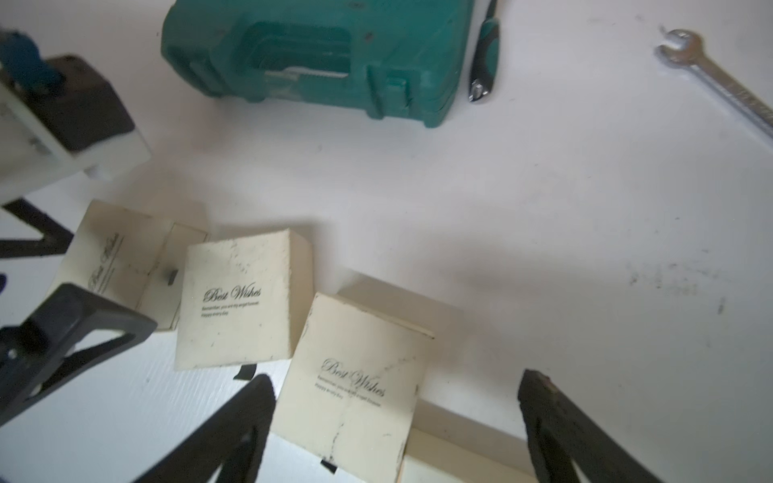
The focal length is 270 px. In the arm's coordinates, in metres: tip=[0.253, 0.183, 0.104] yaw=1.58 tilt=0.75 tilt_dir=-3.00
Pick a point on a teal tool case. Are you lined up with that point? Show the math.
Teal tool case: at (374, 56)
Where the gripper would land, going straight down: (401, 366)
Offset right in the image ~ -0.015 m
Offset up in the image ~ 0.185 m
Image right, in the arm's axes = (cos(yaw), sin(yaw)) = (cos(1.58), sin(1.58)) = (-0.009, 1.000)
Image up, in the arm's axes = (-sin(yaw), cos(yaw)) = (-1.000, -0.009)
Move = offset right * image right + offset up * image up = -0.015 * (-0.009, 1.000) + 0.185 * (-1.000, -0.009) = (-0.185, -0.017) m
Goal = tip + move = (0.253, 0.183) + (-0.185, -0.017) = (0.068, 0.166) m
Length of the move = sqrt((-0.185)**2 + (-0.017)**2) = 0.186 m
Lined up (within 0.02 m)? 0.186 >= 0.02, so no
